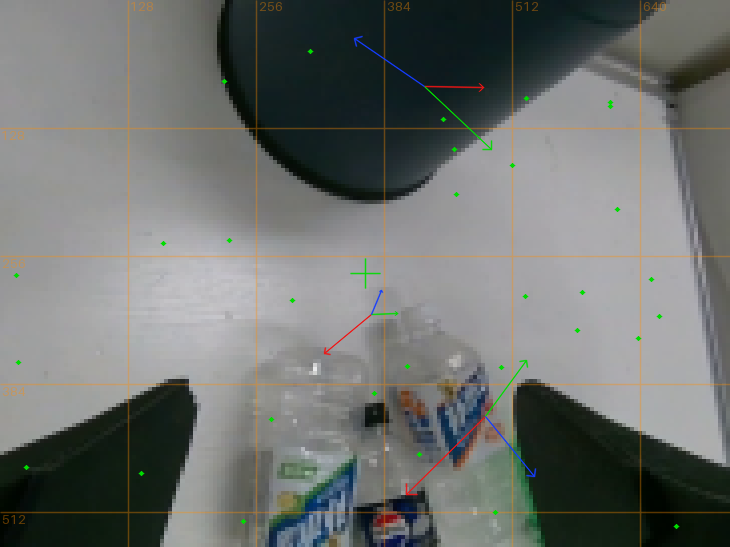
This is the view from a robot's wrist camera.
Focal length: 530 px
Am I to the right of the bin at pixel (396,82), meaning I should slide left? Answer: Nope.
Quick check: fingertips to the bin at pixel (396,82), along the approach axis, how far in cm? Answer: About 24.4 centimetres.
